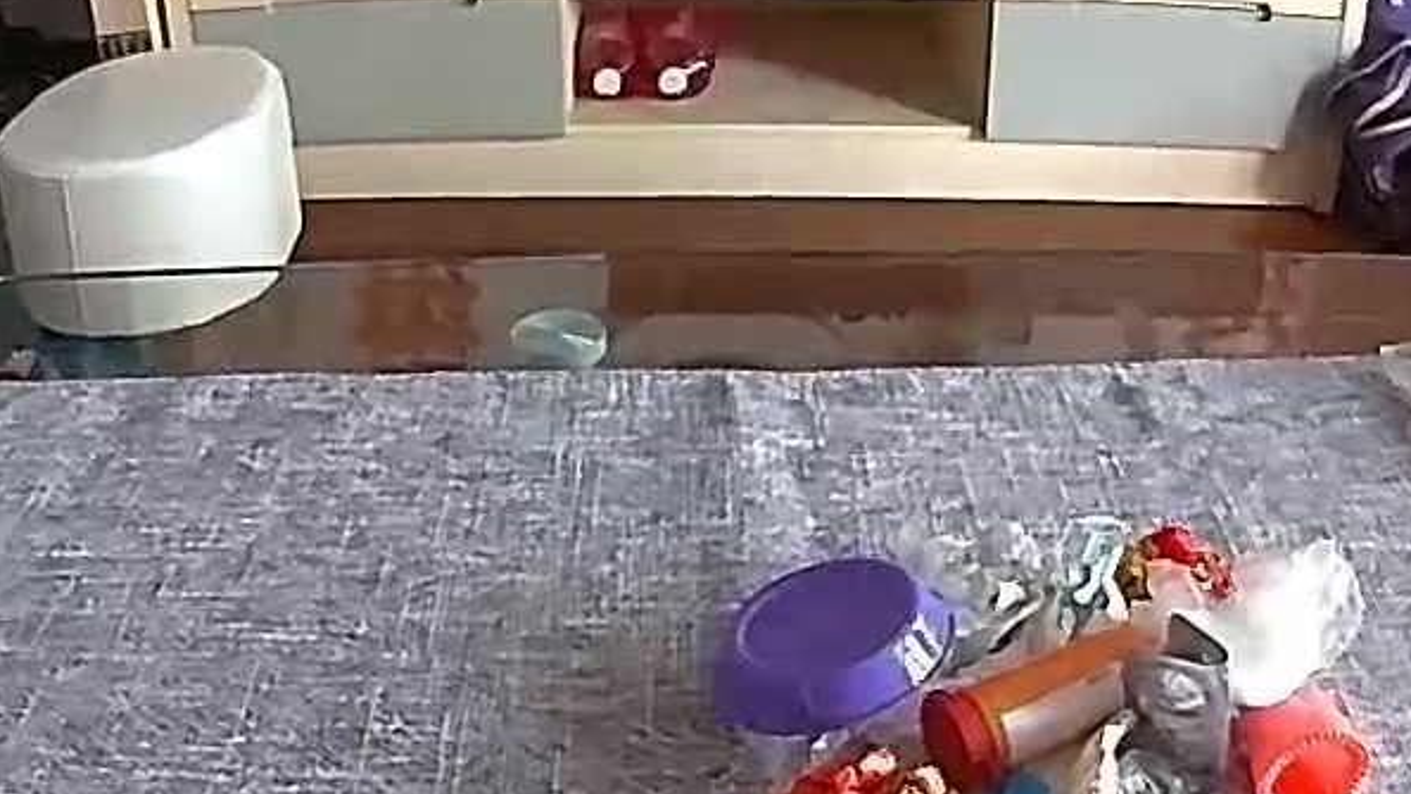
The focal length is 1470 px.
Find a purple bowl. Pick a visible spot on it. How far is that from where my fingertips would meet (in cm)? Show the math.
Where the fingertips would meet: pixel (604, 791), depth ≈ 13.1 cm
Purple bowl: pixel (832, 645), depth ≈ 41.8 cm
Ahead = object depth − fingertip depth = 41.8 − 13.1 = 28.7 cm
Right of the fingertips ≈ 6.6 cm
Down from the fingertips ≈ 3.4 cm
Distance = √(ahead² + right² + down²) = √(28.7² + 6.6² + 3.4²) = 29.6 cm
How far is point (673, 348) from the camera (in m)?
0.68
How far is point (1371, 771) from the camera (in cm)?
40.9
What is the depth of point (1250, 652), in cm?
38.9
